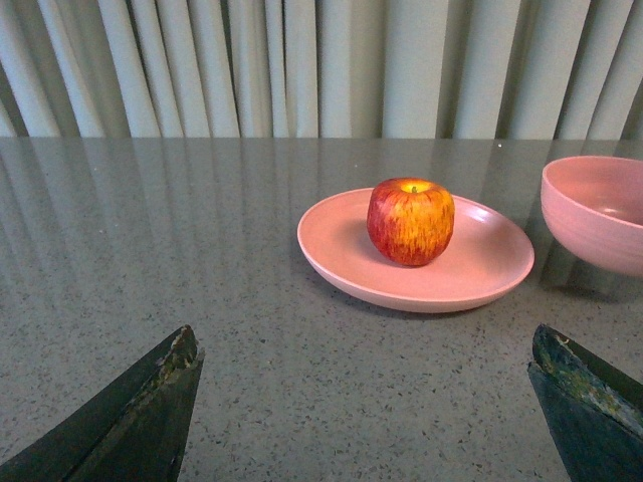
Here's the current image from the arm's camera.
If only the left half of the picture were blacked out, would the shallow pink plate @ 487,258 be mostly blacked out too?
A) no
B) yes
A
In the picture, is moving to the bowl @ 590,193 from the centre a move towards or away from the right edge?
A) towards
B) away from
A
Suppose you stand behind the camera facing the same way. Which shoulder, right or left, is the bowl @ 590,193 farther from?
A) left
B) right
A
Suppose the apple @ 412,210 were carried across to the other side of the gripper. Would the gripper then be to the left of it, as the camera sees it?
A) no
B) yes
A
